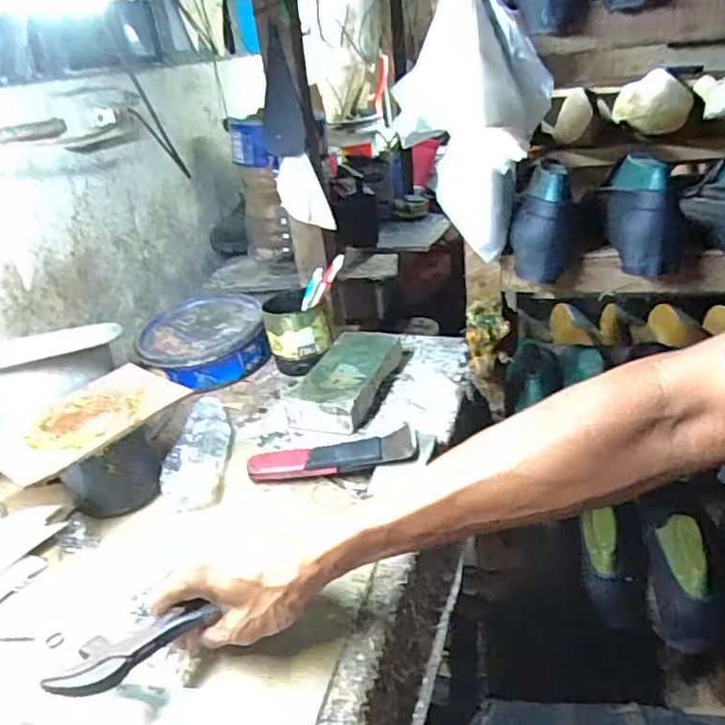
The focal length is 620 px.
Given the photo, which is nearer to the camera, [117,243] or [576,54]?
[576,54]

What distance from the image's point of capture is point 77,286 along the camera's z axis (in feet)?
3.283

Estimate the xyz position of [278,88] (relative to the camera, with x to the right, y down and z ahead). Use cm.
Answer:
(-11.5, -37.7, 84.7)

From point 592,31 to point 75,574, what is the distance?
0.709 m

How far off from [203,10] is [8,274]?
2.602ft

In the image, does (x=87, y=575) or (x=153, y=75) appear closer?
(x=87, y=575)

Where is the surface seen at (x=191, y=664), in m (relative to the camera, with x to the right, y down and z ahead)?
(-0.130, 0.231, 0.475)

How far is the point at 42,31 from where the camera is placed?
93.6cm

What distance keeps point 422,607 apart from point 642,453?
0.266 m

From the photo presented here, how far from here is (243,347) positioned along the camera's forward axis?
0.843 m

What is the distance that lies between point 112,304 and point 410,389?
1.929ft

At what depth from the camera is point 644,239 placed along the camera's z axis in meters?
0.623

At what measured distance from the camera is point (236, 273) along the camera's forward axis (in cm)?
118.2

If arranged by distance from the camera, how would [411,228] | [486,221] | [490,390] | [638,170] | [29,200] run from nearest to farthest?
[638,170] < [486,221] < [490,390] < [29,200] < [411,228]

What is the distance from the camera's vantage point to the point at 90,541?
616 millimetres

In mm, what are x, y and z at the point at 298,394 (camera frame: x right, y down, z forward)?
(-76, 38, 741)

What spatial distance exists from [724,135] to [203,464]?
0.866m

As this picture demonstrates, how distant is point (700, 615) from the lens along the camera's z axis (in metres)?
0.791

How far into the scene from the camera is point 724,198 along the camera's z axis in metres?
0.641

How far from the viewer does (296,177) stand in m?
0.884

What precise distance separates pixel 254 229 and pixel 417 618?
0.824 m

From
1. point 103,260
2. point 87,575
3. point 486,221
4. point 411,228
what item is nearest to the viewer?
point 87,575

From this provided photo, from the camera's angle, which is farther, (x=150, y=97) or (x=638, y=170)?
(x=150, y=97)
